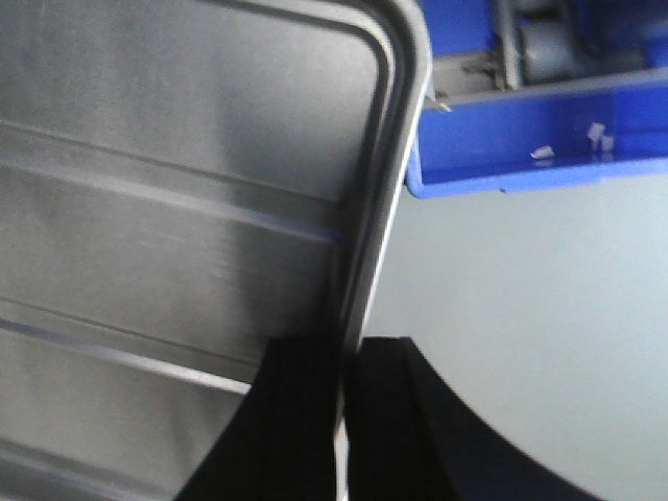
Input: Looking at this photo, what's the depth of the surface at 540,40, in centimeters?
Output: 30.4
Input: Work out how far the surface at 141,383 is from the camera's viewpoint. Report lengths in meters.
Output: 0.133
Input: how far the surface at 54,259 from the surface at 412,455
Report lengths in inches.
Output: 3.7
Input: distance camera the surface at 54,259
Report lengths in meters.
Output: 0.124
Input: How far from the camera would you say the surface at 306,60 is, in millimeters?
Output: 105
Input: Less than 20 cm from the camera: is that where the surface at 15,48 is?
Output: yes
